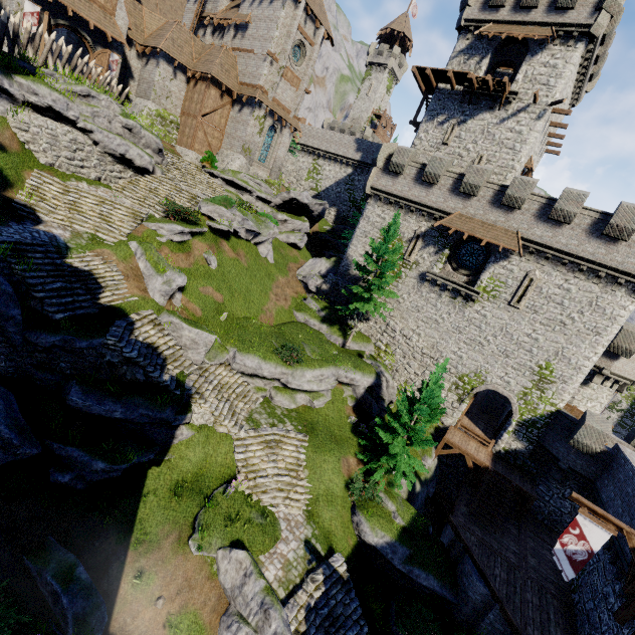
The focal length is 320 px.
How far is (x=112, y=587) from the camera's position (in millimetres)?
11656

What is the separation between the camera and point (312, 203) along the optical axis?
34.7 meters

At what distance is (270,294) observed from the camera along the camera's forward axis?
2632cm

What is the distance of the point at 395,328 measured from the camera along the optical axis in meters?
26.6

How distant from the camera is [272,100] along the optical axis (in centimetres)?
3113

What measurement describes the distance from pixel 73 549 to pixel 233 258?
1838 cm

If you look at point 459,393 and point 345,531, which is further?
point 459,393

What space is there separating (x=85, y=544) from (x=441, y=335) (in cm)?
2367

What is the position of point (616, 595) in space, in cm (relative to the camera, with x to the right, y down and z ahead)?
(1283, 1193, 1377)

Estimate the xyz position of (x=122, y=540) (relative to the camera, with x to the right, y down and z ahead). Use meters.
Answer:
(-7.72, 8.78, 12.71)

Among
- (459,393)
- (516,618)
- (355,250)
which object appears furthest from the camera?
(355,250)

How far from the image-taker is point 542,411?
21.8m

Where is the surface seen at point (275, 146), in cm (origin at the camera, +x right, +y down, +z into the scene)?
(-441, -1811, 3398)

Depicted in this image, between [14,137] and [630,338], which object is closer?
[14,137]

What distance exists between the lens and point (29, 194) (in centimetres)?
1634

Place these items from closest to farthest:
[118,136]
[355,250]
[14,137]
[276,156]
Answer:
[14,137], [118,136], [355,250], [276,156]

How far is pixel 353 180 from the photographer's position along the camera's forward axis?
4295cm

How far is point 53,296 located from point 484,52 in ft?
119

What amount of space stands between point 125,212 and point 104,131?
18.9 feet

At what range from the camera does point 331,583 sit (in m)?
13.8

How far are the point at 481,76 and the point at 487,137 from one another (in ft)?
14.8

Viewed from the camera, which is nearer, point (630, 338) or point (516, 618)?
point (516, 618)

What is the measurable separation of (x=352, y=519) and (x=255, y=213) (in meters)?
26.2
